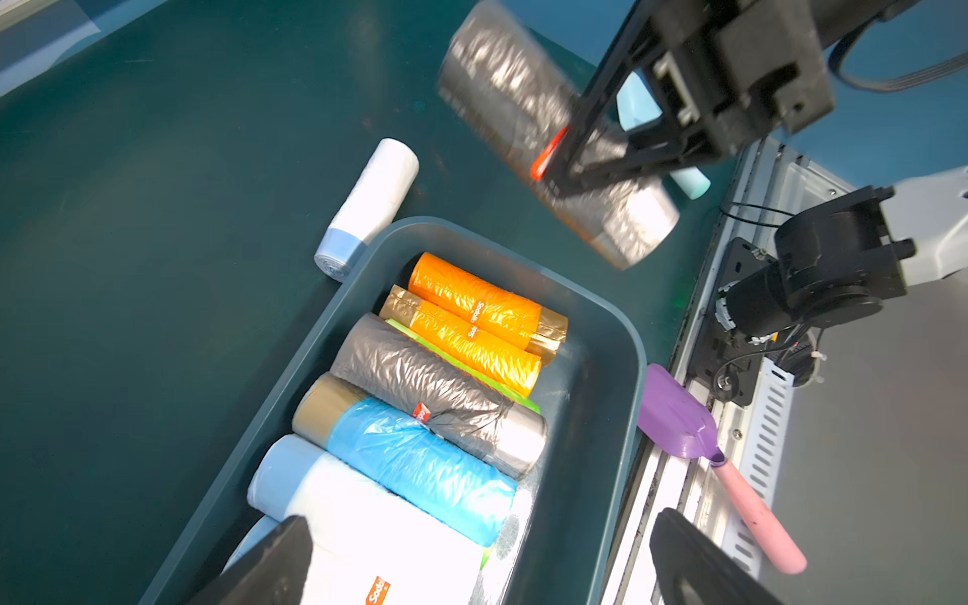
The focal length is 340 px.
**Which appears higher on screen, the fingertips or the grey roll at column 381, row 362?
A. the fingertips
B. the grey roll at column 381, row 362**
B

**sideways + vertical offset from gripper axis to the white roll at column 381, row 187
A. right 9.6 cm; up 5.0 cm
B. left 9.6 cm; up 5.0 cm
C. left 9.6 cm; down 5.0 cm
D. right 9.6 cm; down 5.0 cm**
B

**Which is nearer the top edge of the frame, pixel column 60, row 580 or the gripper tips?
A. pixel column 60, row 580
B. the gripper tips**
B

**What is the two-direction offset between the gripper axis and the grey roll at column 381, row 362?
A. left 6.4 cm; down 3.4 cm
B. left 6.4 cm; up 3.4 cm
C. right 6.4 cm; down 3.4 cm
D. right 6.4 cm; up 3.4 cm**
A

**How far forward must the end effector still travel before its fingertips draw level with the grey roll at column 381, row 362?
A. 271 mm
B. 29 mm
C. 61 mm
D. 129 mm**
D

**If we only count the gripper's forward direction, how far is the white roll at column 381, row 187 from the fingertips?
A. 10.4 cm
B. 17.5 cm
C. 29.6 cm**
C

